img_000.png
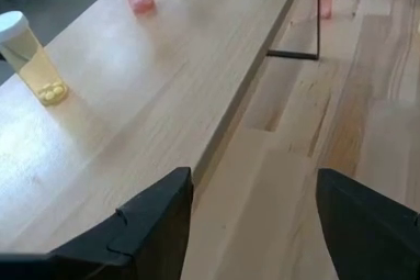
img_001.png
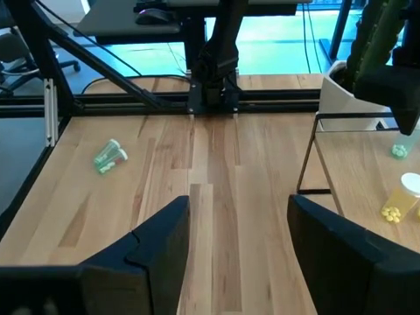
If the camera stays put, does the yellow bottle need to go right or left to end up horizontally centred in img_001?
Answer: Left.
